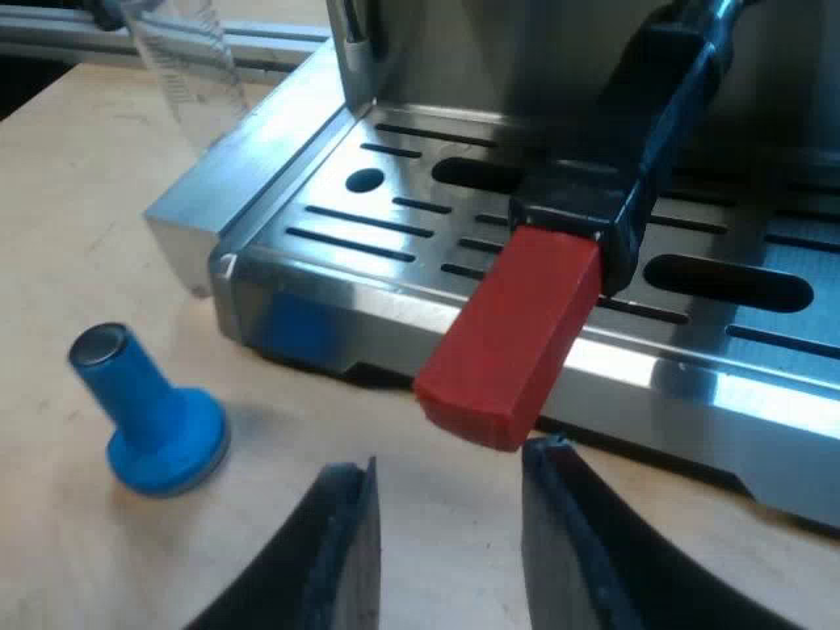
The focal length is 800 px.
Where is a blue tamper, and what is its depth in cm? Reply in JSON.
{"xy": [145, 414], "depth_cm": 32.0}
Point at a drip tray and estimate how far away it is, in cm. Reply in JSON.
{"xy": [394, 222], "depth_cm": 34.2}
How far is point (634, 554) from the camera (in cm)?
8.0
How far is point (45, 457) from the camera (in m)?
0.368
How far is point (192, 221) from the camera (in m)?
0.382
